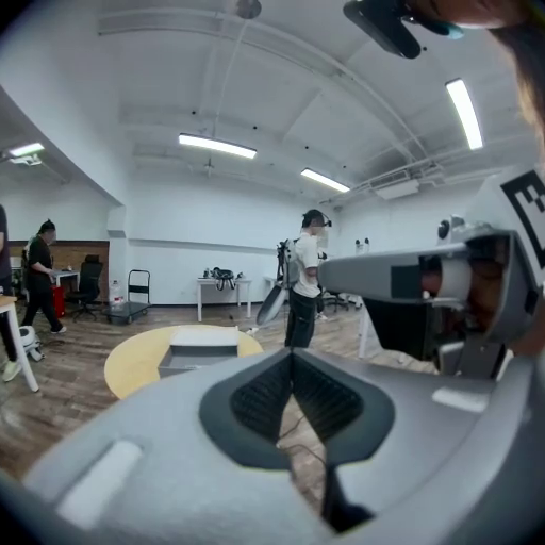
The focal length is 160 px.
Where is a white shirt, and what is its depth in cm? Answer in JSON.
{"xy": [306, 286], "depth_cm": 139.0}
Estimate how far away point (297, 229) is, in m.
3.99
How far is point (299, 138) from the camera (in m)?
2.29
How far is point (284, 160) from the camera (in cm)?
278.6
